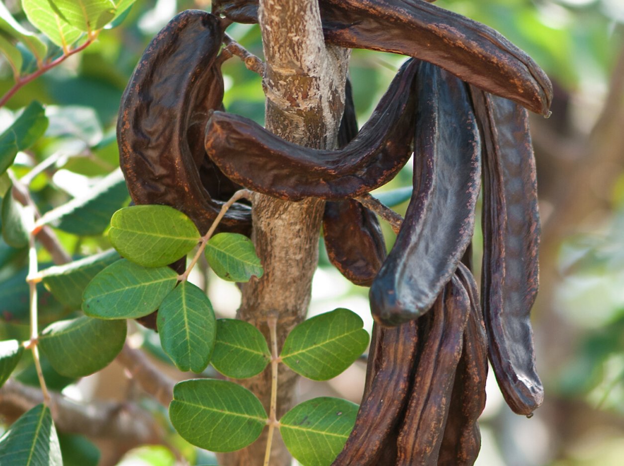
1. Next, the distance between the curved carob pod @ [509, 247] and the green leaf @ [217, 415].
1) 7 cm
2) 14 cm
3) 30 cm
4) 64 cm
2) 14 cm
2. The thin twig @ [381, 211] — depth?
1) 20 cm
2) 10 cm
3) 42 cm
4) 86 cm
3) 42 cm
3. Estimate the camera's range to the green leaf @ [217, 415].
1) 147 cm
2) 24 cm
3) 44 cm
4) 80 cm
3) 44 cm
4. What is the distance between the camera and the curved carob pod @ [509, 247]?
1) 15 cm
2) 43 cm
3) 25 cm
2) 43 cm
